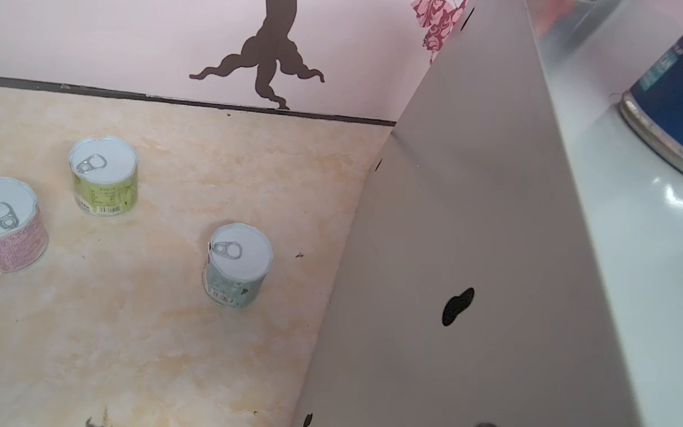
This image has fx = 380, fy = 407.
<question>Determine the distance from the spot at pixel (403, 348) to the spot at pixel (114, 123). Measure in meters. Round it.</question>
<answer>0.53 meters</answer>
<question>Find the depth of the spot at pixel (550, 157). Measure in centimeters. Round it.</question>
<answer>17 centimeters</answer>
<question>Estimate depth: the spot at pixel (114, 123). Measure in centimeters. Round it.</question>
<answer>53 centimeters</answer>
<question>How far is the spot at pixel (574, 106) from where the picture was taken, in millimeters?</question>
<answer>204 millimeters</answer>
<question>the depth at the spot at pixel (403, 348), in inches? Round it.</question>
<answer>9 inches</answer>
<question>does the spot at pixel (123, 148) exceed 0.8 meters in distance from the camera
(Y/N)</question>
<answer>N</answer>
